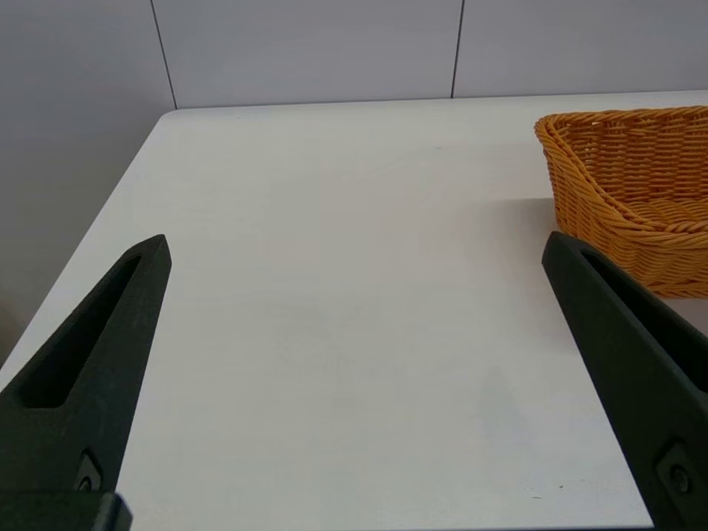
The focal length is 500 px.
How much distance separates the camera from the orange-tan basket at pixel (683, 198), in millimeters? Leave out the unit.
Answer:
526
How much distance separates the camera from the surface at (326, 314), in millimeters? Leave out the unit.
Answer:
390
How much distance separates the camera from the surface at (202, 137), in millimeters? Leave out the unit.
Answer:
620
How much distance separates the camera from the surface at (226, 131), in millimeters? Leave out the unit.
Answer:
636
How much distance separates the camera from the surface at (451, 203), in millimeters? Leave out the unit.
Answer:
512
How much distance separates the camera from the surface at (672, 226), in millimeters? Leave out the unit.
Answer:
346
